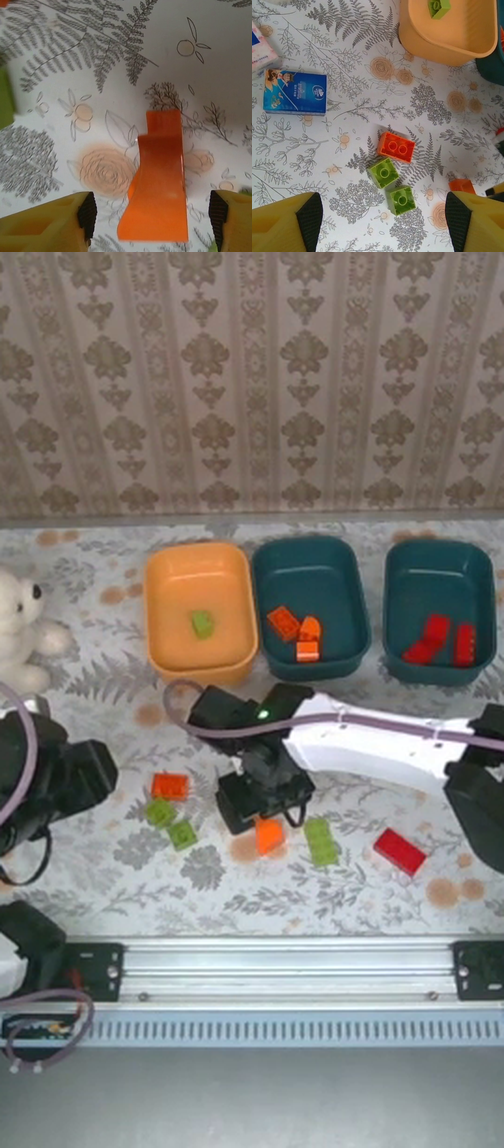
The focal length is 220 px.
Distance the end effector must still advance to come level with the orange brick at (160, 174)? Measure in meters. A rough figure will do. 0.01 metres
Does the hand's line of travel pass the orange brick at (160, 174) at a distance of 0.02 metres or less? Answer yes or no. yes
